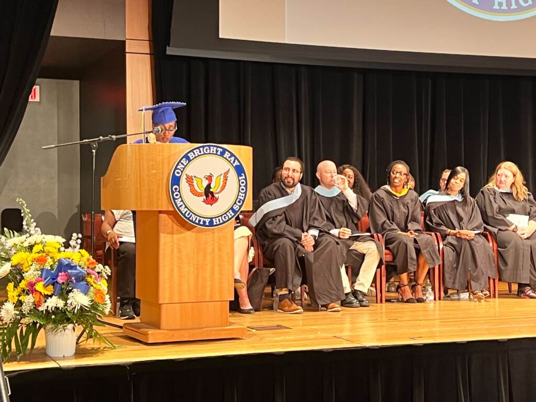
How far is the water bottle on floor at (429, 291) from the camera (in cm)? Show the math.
Edge pixels: (426, 279), (430, 301)
True span ≈ 19.5 cm
Apparent span = √((430 - 426)² + (301 - 279)²) = 22 px
Focal length ≈ 720 px
Depth = focal length × true span / apparent span = 720 × 19.5 / 22 = 638.2 cm
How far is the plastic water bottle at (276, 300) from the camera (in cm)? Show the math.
Edge pixels: (275, 289), (275, 311)
True span ≈ 17.0 cm
Apparent span = 311 - 289 = 22 px
Depth = focal length × true span / apparent span = 720 × 17.0 / 22 = 556.4 cm
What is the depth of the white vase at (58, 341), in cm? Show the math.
Edge pixels: (61, 325), (61, 358)
True span ≈ 15.5 cm
Apparent span = 358 - 325 = 33 px
Depth = focal length × true span / apparent span = 720 × 15.5 / 33 = 338.2 cm
